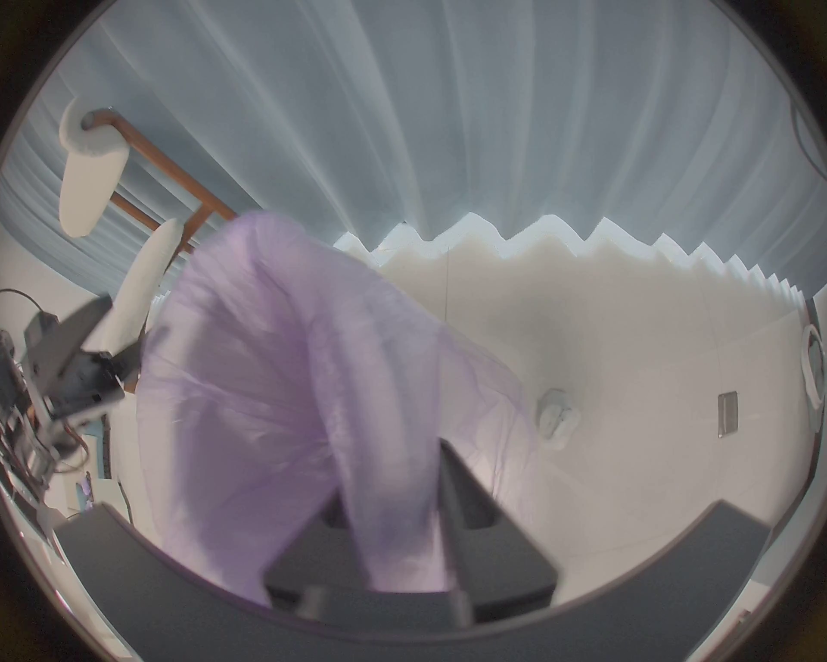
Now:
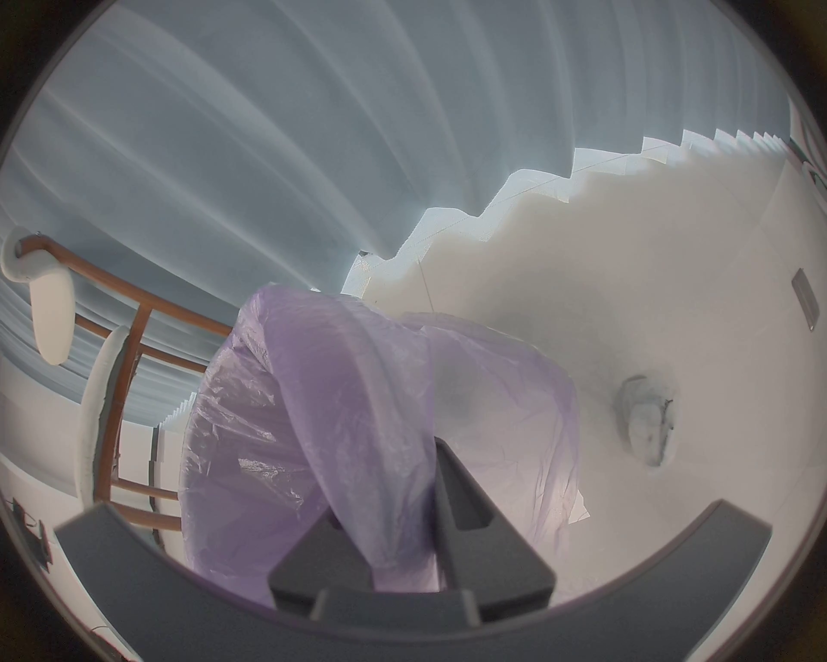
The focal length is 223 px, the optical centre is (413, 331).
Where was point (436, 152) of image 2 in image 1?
[499, 183]
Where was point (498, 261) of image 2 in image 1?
[505, 279]
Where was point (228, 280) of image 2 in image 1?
[283, 204]
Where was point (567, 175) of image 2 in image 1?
[586, 237]
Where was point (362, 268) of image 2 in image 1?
[399, 235]
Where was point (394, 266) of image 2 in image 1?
[427, 248]
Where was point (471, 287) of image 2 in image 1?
[480, 289]
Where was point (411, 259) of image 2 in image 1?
[443, 247]
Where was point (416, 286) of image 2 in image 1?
[440, 270]
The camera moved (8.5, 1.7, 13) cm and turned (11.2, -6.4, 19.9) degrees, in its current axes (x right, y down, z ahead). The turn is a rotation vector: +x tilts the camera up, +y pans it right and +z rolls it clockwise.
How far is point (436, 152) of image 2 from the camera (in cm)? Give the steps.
Same point in image 1: (499, 183)
Lens distortion: too large to triangulate
Depth by eye: about 31.1 cm
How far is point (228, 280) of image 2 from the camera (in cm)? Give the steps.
Same point in image 1: (283, 204)
Lens distortion: too large to triangulate
Depth by eye: about 41.8 cm
